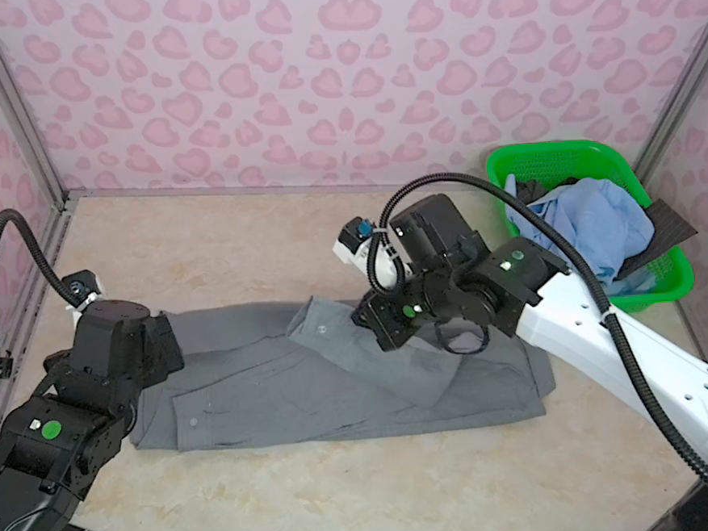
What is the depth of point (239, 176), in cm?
123.9
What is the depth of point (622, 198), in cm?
104.6
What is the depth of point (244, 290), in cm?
107.6
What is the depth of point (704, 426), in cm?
44.2
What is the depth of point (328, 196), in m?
1.222
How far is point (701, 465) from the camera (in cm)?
40.6
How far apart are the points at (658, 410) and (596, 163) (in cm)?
84.1
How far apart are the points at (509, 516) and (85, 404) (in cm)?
60.5
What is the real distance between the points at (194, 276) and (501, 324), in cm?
66.6
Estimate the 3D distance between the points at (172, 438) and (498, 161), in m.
0.770
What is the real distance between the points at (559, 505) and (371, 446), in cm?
27.1
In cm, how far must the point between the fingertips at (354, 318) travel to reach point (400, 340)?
10.9
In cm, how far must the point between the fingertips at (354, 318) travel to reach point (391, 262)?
12.7
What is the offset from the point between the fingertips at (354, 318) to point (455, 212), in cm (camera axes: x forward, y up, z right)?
-17.4, 12.8, 8.9
